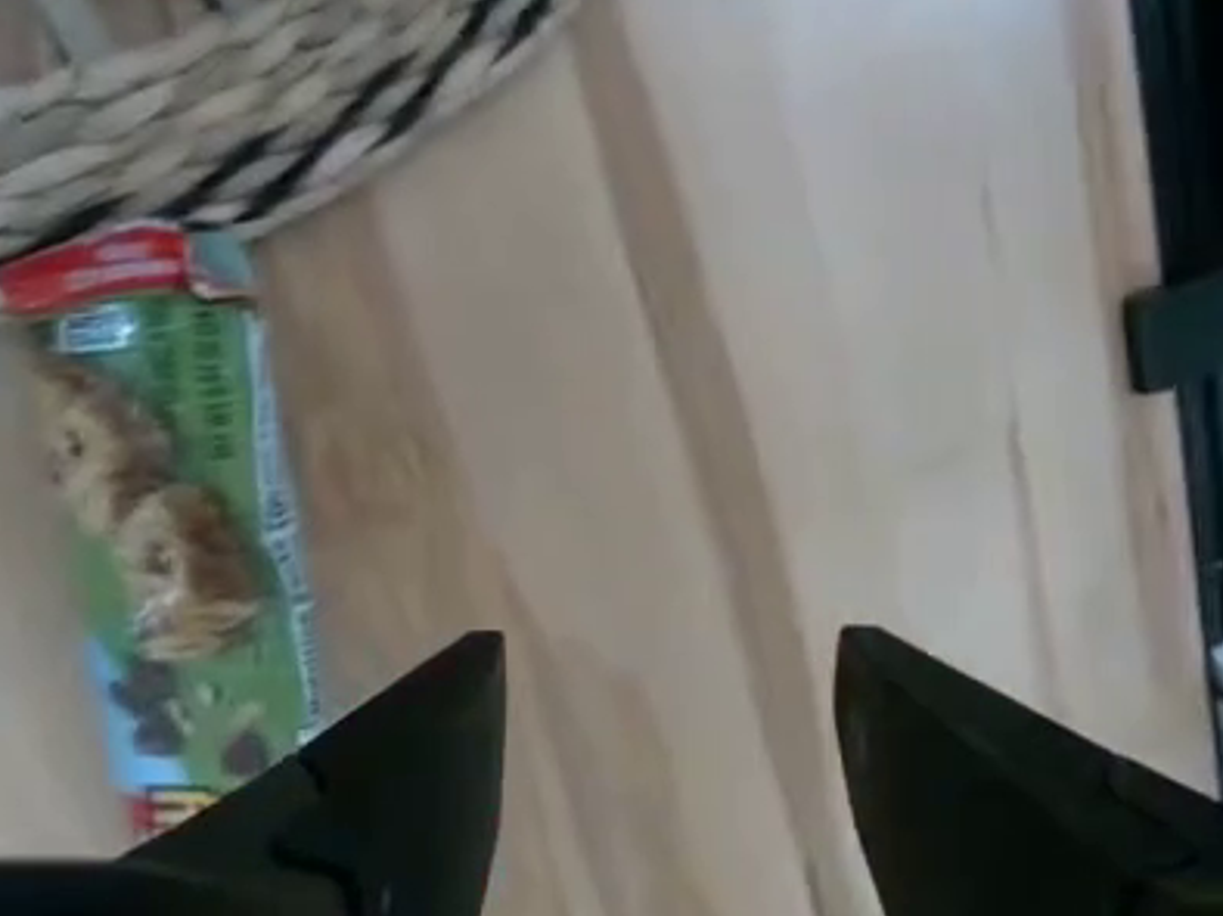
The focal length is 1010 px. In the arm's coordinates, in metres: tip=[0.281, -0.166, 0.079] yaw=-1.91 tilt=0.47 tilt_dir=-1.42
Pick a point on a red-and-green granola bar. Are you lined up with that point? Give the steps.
Red-and-green granola bar: at (162, 526)
Spot straight below the gripper: (453, 552)
Error right in the image ≈ -0.050 m
Error up in the image ≈ 0.012 m
Image right, in the arm's axes = (cos(yaw), sin(yaw)) = (cos(-1.91), sin(-1.91)) = (-0.333, -0.943)
Image up, in the arm's axes = (-sin(yaw), cos(yaw)) = (0.943, -0.333)
Move = error right * image right + error up * image up = -0.050 * (-0.333, -0.943) + 0.012 * (0.943, -0.333) = (0.028, 0.043) m
Goal = tip + move = (0.281, -0.166) + (0.028, 0.043) = (0.309, -0.123) m
Distance to move = sqrt(0.028^2 + 0.043^2) = 0.051 m
Lined up (within 0.02 m)? 0.051 >= 0.02, so no
